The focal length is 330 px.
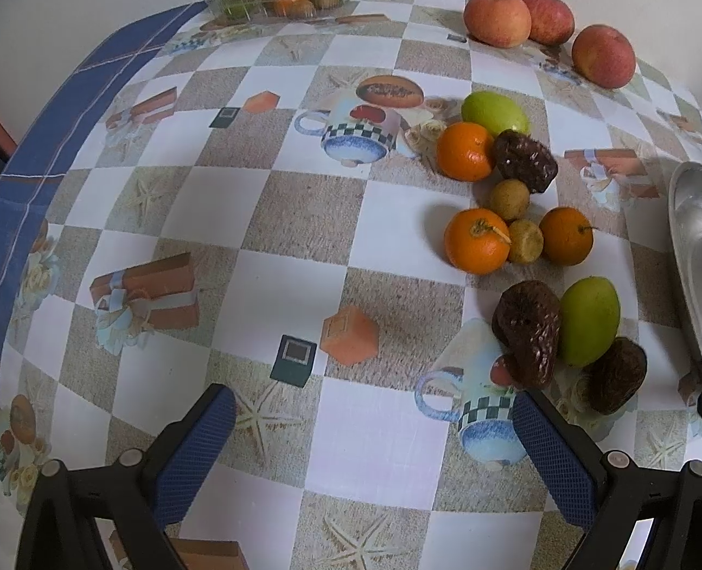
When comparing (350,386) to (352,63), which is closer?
(350,386)

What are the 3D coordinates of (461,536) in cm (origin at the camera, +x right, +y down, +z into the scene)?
(5.5, 13.0, 12.9)

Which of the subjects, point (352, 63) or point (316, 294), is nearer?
point (316, 294)

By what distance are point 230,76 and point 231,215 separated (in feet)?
0.533

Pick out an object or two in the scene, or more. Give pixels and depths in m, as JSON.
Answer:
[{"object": "wrinkled brown fruit", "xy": [527, 333], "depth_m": 0.144}, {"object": "checked tablecloth", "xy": [377, 443], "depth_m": 0.150}, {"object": "green mango", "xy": [588, 320], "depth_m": 0.133}]

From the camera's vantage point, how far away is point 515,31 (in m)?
0.226

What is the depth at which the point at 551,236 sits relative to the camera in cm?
16.1

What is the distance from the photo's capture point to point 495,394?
6.04 inches

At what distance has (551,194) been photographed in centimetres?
19.4

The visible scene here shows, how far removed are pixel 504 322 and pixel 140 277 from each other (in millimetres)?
219

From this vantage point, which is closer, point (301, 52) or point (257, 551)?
point (257, 551)

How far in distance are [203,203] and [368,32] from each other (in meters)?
0.235

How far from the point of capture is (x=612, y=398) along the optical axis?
129 mm

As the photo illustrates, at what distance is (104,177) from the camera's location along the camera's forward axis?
22.5 centimetres

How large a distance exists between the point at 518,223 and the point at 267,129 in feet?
0.604

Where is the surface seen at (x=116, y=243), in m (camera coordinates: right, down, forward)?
(-0.172, -0.031, 0.199)

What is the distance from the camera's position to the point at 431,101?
22.5cm

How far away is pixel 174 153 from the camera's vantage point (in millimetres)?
224
